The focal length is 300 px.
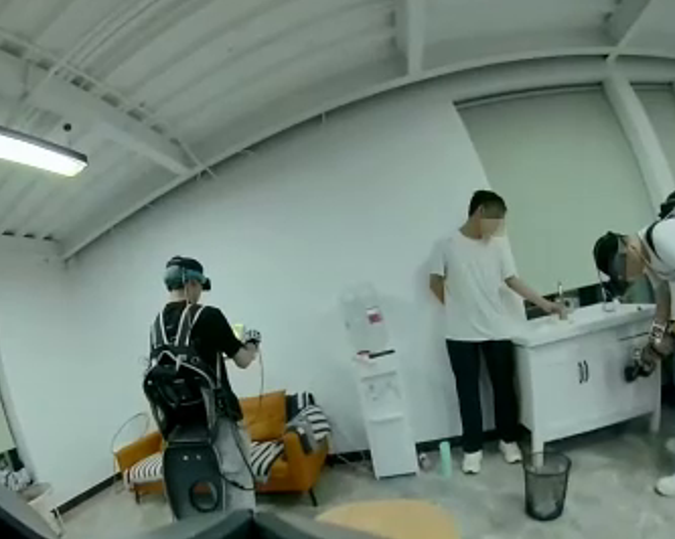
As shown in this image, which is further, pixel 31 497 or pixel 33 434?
pixel 33 434

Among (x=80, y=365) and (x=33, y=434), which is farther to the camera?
(x=80, y=365)

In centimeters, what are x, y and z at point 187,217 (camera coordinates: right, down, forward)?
(-120.1, -48.0, 241.1)

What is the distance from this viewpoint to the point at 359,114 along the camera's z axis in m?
2.326

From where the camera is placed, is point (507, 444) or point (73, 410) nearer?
point (507, 444)

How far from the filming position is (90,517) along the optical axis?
4.436 ft

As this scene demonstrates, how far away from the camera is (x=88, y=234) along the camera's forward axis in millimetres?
2419

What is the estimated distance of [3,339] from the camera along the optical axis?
1.591 meters

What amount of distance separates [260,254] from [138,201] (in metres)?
1.195

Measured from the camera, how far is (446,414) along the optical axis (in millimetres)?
1940

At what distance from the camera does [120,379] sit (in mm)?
2300

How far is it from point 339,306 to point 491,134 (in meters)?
1.707

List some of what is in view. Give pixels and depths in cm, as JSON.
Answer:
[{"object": "tabletop", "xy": [388, 519], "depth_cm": 74.1}]

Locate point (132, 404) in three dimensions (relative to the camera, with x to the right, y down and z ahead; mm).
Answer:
(-1906, 1180, 2251)

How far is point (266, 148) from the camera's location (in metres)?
2.387

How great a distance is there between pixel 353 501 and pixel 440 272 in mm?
1491

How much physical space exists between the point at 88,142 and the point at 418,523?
8.849 ft

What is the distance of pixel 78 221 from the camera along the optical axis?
2.392 meters
